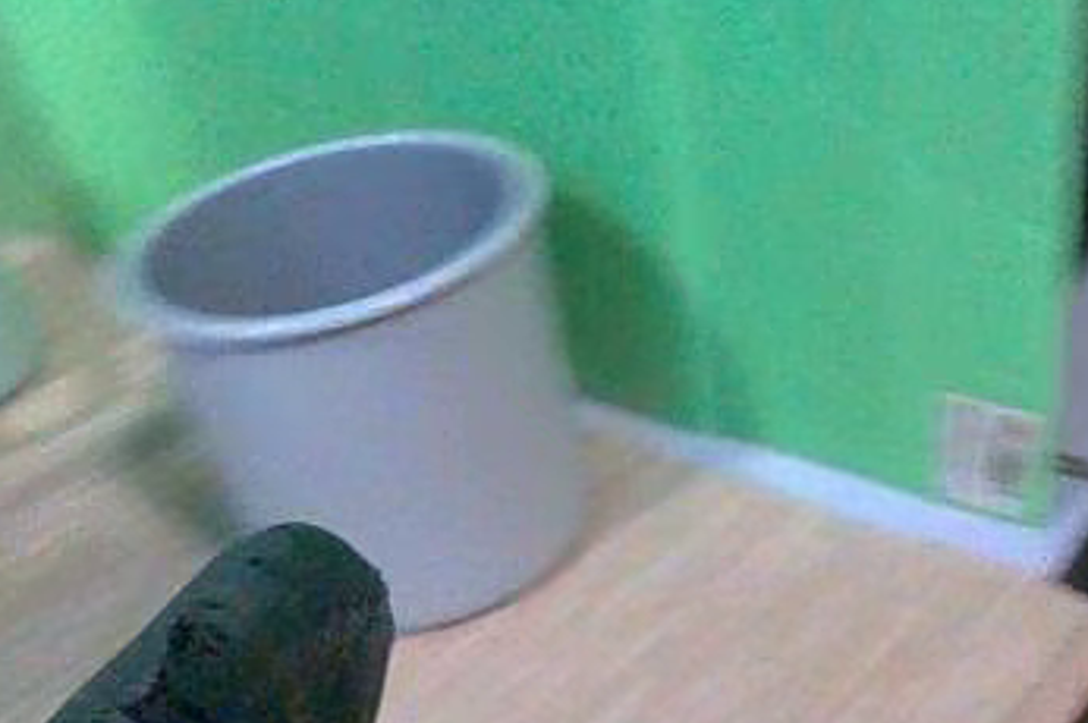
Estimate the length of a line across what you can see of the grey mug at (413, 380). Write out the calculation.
Physical size: about 7.3 cm
Opposite edges: (189, 411), (566, 360)
Apparent size = sqrt((566 - 189)^2 + (411 - 360)^2) = 380 px
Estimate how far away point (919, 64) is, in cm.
21.1
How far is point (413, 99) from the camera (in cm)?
28.3
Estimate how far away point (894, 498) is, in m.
0.274
